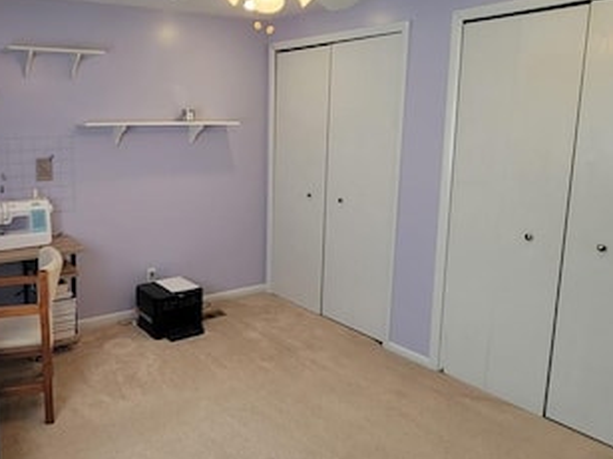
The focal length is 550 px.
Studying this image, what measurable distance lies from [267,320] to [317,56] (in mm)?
1931

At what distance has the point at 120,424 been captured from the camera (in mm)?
2593

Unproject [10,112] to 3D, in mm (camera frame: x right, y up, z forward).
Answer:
(-1830, 731, 3088)

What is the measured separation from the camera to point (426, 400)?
10.3ft

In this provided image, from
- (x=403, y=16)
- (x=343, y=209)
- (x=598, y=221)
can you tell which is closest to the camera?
(x=598, y=221)

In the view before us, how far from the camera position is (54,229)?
11.2ft

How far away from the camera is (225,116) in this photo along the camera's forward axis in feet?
13.6

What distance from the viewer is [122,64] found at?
3509 millimetres

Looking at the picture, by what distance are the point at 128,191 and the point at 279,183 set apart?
4.11ft

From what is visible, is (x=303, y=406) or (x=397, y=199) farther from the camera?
(x=397, y=199)

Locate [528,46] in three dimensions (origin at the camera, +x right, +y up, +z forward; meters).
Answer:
(1.03, 0.89, 2.89)

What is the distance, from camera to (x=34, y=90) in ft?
10.4

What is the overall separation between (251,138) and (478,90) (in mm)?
1822

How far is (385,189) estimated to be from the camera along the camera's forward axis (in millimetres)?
3653

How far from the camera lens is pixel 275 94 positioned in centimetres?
428

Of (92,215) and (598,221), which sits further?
(92,215)

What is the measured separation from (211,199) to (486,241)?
1.98 metres

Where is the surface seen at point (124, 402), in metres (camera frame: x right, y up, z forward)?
(-0.96, -0.92, 2.78)

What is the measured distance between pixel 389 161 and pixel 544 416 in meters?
1.60

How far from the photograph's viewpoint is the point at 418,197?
11.3 ft

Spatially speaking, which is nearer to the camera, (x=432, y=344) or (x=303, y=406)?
(x=303, y=406)

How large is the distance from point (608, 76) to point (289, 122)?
6.90 ft

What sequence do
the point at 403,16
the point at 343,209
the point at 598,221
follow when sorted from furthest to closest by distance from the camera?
the point at 343,209 → the point at 403,16 → the point at 598,221
